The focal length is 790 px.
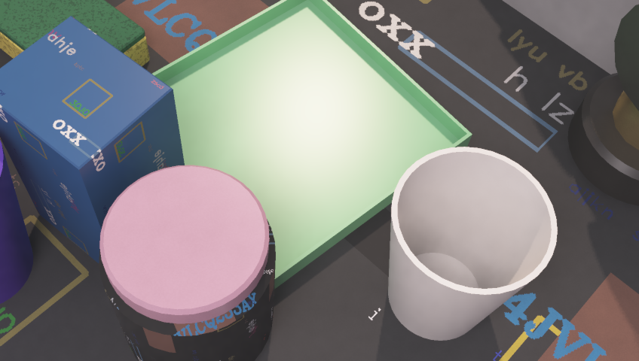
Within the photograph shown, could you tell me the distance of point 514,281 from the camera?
16.53 inches

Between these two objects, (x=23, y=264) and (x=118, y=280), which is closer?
(x=118, y=280)

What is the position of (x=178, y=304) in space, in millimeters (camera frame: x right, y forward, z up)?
(-63, 353, -55)

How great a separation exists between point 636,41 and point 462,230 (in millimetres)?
147

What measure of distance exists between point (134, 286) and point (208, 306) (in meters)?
0.035

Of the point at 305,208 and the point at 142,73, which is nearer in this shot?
the point at 142,73

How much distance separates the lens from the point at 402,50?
1.899 feet

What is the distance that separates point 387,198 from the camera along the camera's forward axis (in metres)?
0.501

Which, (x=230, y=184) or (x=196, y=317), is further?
(x=230, y=184)

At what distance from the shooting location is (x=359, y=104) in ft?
1.795

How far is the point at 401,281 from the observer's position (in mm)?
417

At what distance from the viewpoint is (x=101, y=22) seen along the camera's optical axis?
53.2 cm

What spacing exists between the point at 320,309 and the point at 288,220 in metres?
0.061

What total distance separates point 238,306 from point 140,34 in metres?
0.238

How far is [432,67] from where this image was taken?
1.879ft

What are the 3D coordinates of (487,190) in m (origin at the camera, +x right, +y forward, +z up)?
(0.093, 0.434, -0.006)

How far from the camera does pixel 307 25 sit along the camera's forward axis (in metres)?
0.581
